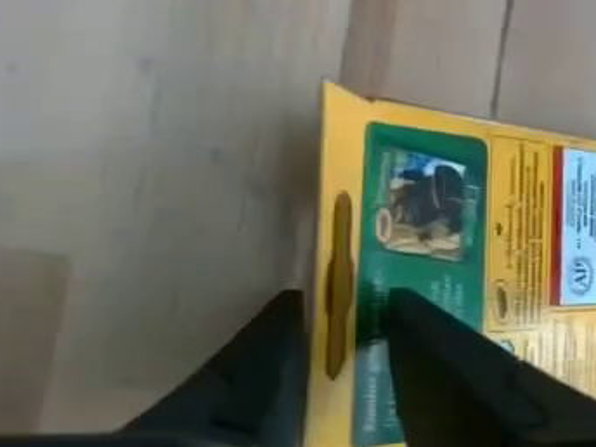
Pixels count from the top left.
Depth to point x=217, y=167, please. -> It's roughly 10.6 cm from the lens.
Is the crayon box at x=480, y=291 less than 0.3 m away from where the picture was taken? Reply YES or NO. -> YES.
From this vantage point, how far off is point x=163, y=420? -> Around 6.1 cm.
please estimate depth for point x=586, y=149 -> I'd estimate 13.4 cm.
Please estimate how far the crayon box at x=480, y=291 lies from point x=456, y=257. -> It comes to 1.0 cm.
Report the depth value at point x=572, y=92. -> About 15.4 cm from the camera.
